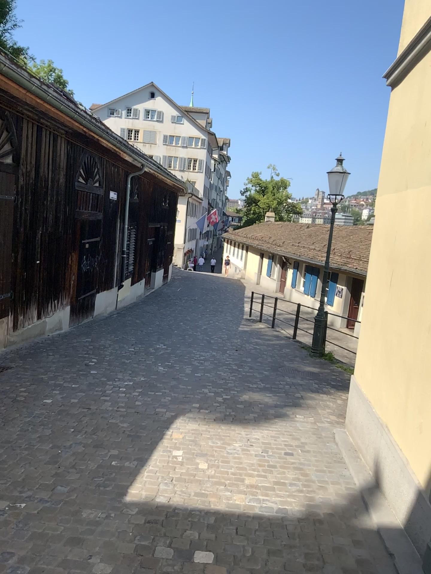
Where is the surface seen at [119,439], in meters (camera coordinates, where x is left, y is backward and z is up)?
(0.85, -4.19, -1.35)

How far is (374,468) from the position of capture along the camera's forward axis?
361 centimetres

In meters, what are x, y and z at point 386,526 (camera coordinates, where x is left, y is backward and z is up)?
(-1.04, -2.95, -1.48)

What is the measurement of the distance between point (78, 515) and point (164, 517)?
51cm

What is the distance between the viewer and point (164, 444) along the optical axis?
416 centimetres

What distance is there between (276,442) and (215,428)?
1.97ft

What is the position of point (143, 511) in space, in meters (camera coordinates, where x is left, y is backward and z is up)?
(0.45, -2.98, -1.40)

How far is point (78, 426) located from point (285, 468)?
6.34ft

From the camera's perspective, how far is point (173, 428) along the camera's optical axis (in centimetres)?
455

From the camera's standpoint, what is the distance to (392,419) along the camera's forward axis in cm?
338

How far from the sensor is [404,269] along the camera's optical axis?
11.5 feet

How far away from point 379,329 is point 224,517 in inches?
77.2

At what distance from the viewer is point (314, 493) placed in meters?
3.43

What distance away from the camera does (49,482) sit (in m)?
3.30

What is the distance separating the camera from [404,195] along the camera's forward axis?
3.85m

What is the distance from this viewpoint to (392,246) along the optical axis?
3865mm
